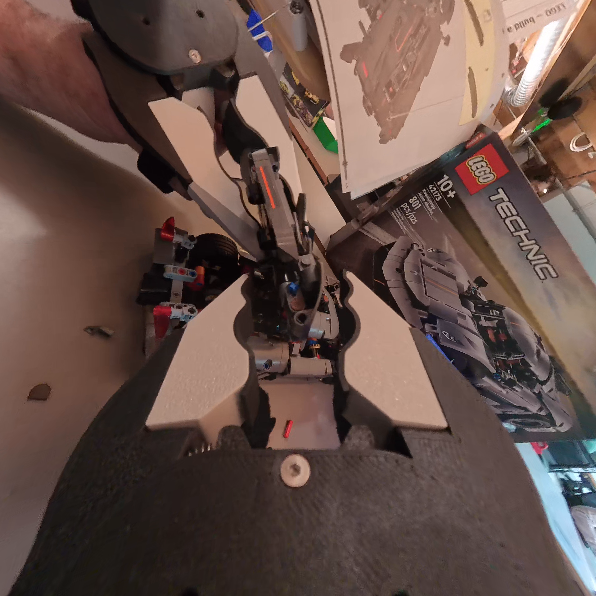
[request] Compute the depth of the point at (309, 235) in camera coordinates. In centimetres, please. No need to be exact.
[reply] 15 cm
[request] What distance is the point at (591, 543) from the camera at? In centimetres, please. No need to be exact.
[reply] 183 cm
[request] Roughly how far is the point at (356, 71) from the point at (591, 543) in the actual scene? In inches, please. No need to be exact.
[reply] 130 in
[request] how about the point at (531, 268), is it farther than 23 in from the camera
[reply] no
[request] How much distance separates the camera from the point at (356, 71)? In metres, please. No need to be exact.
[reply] 0.22 m
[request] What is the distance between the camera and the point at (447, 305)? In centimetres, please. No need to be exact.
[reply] 35 cm
